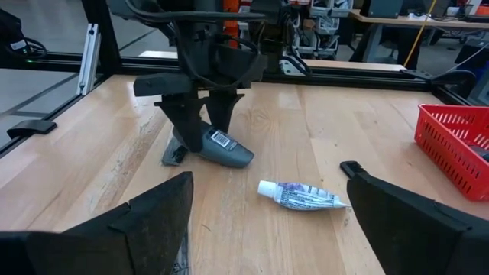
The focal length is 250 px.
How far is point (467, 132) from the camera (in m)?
0.385
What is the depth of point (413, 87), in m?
0.548
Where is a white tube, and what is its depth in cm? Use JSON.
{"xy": [296, 195], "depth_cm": 26.9}
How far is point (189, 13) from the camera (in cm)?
24.5
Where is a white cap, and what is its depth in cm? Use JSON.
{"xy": [267, 186], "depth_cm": 27.7}
